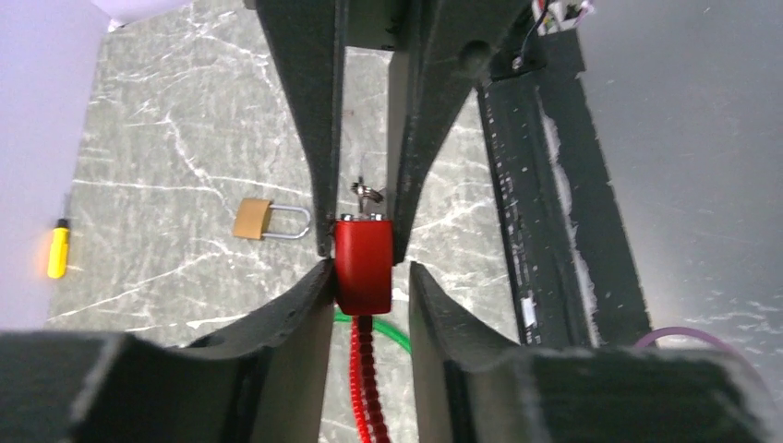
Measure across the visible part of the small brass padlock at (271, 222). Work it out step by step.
Real span ≈ 4.7 cm
Opposite edges: (269, 237), (275, 204)
Apparent span = √((275 − 269)² + (237 − 204)²) = 34 px
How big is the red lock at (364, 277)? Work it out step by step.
Real span ≈ 3.1 cm
Opposite edges: (364, 220), (364, 315)
Apparent span = 315 − 220 = 95 px
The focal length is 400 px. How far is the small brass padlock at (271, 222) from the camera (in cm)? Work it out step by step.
Depth = focal length × real span / apparent span = 400 × 4.7 / 34 = 55.3 cm
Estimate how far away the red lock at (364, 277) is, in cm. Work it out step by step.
Depth = focal length × real span / apparent span = 400 × 3.1 / 95 = 13.1 cm
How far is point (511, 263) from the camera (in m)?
0.448
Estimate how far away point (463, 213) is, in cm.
48.0
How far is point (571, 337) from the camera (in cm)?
40.7
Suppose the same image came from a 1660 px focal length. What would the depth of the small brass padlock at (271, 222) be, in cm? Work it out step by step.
Depth = focal length × real span / apparent span = 1660 × 4.7 / 34 = 229.5 cm
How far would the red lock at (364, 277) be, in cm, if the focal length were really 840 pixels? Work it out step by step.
Depth = focal length × real span / apparent span = 840 × 3.1 / 95 = 27.4 cm
